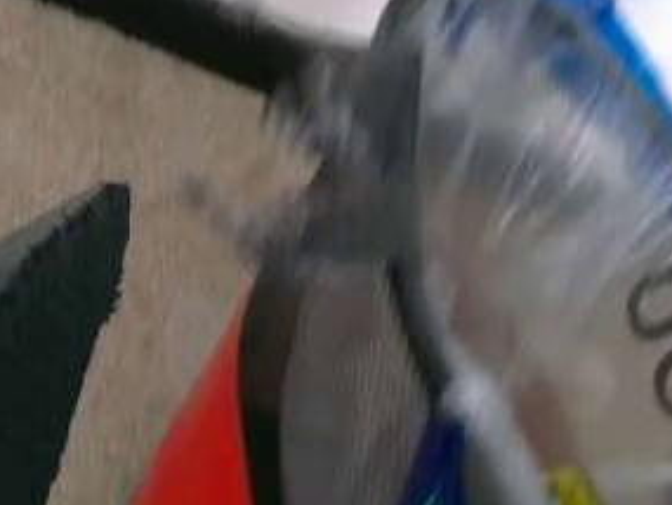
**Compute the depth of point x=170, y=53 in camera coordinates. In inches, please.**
22.2 inches

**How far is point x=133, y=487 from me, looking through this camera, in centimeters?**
43.0 centimeters

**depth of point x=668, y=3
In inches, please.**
23.6 inches

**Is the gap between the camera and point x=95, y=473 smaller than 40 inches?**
Yes

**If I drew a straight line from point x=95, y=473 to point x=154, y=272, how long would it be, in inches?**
4.1 inches

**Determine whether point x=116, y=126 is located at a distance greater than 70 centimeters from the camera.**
No

